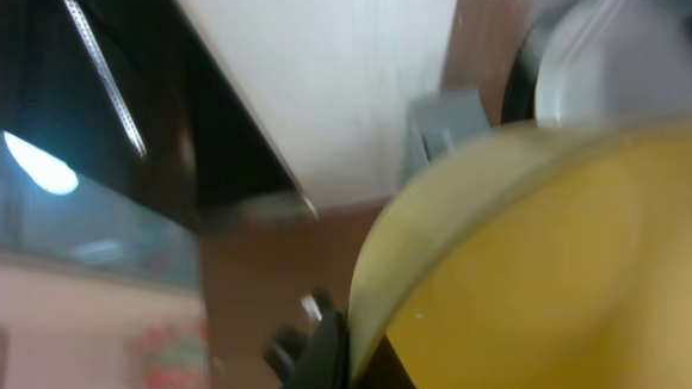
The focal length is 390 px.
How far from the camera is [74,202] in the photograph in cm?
176.4

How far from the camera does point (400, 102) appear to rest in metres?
0.795

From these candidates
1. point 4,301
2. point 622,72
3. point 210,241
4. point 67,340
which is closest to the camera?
point 622,72

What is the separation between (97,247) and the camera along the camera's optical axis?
1785 millimetres

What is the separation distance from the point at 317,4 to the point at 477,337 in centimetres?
50.6

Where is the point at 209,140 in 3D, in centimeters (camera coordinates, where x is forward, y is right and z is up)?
(88.3, -31.1, 12.4)

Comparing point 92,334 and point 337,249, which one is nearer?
point 337,249

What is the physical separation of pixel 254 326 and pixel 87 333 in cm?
111.4

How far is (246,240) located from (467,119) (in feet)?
3.210

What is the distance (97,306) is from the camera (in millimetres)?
1836

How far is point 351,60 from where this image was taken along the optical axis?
650 millimetres

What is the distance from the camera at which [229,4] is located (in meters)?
0.503

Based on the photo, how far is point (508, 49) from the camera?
0.446 meters

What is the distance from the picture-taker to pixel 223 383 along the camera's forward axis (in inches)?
46.98

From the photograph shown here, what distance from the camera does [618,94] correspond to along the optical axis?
11.07 inches

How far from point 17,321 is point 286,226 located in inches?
49.12

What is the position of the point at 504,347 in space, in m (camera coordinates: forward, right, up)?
(0.143, 0.058, -0.057)

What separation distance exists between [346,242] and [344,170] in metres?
0.334

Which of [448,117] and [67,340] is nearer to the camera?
[448,117]

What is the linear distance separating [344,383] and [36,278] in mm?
2059

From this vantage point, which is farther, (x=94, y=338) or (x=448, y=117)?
(x=94, y=338)

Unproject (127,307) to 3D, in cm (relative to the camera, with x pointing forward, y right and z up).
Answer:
(194.8, -109.9, -56.6)

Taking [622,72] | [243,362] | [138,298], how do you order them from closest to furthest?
[622,72] → [243,362] → [138,298]
